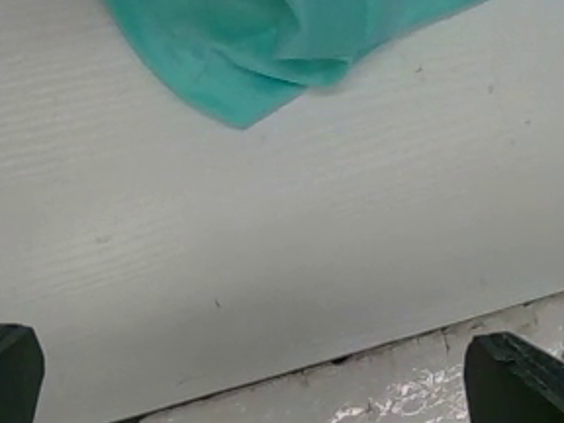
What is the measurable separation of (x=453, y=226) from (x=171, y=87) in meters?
0.142

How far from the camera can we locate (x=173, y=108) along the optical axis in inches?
12.03

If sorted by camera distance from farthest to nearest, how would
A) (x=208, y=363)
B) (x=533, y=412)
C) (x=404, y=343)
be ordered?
(x=404, y=343) → (x=208, y=363) → (x=533, y=412)

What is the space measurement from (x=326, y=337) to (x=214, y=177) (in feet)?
0.300

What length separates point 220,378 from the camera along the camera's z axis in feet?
1.112

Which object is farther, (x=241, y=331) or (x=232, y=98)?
(x=241, y=331)

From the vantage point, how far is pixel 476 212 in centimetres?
35.1

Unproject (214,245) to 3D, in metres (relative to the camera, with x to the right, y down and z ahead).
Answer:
(-0.028, 0.015, 0.324)

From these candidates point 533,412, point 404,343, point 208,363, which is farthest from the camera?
point 404,343

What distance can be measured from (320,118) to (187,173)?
0.196 ft

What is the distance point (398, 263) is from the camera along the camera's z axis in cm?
34.7

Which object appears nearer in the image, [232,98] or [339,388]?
[232,98]

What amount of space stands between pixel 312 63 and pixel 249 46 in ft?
0.080

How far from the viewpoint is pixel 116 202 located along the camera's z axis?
309 millimetres

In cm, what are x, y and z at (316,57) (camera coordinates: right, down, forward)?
(1.3, -5.7, 29.1)

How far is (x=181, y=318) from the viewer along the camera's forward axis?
1.074 feet

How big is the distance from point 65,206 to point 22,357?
6.75 inches

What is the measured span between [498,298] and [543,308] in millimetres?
26

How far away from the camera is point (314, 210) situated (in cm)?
33.1

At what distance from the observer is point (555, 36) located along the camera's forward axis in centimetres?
34.0

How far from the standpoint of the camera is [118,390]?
0.328m

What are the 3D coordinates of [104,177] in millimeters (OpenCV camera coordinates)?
(-70, -13, 305)

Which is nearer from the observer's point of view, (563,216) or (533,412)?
(533,412)
